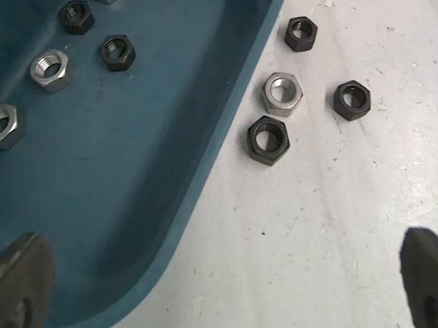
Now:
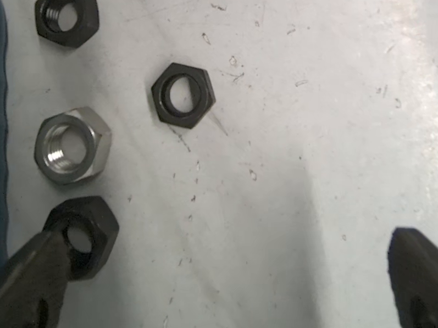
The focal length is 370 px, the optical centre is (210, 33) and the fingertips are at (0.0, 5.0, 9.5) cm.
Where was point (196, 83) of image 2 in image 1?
[362, 97]
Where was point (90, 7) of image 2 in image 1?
[313, 36]
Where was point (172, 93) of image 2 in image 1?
[345, 96]
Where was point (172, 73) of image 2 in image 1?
[351, 85]
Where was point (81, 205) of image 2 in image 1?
[278, 123]
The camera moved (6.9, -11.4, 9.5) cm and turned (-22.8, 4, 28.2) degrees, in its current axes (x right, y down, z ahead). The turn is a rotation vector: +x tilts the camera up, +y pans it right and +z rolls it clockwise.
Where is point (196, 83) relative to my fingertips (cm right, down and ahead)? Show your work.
Same point in image 1: (362, 97)
Lens distortion: small
Without the rotation = (362, 97) rotated by (22.8, -4, -28.2) degrees = (316, -122)
Parallax in y = -122 - 83 = -205 px
Pixels from centre = -122 - 33 = -155 px
Depth = (focal length * move down - pixels from centre * move ahead) / parallax = (370 * (-11.4) - (-155) * 9.5) / (-205) = (-4218 - (-1472.5)) / (-205) = -2745.5 / (-205) = 13.4 cm
Right of the camera = (x - centre x) * depth / focal length = (196 - 210) * 13.4 / 370 = -0.5 cm
Down from the camera = (y - centre y) * depth / focal length = (83 - 33) * 13.4 / 370 = 1.8 cm
Offset = (right, down, depth) - fingertips = (-0.5, 1.8, 13.4) - (0.0, 5.0, 9.5) = (-0.5, -3.2, 3.9) cm
Between the fingers? no
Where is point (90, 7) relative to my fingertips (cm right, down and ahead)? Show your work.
Same point in image 1: (313, 36)
Lens distortion: small
Without the rotation = (313, 36) rotated by (22.8, -4, -28.2) degrees = (246, -161)
Parallax in y = -161 - 7 = -168 px
Pixels from centre = -161 - 33 = -194 px
Depth = (focal length * move down - pixels from centre * move ahead) / parallax = (370 * (-11.4) - (-194) * 9.5) / (-168) = (-4218 - (-1843)) / (-168) = -2375 / (-168) = 14.1 cm
Right of the camera = (x - centre x) * depth / focal length = (90 - 210) * 14.1 / 370 = -4.6 cm
Down from the camera = (y - centre y) * depth / focal length = (7 - 33) * 14.1 / 370 = -1.0 cm
Offset = (right, down, depth) - fingertips = (-4.6, -1.0, 14.1) - (0.0, 5.0, 9.5) = (-4.6, -6.0, 4.6) cm
Between the fingers? no
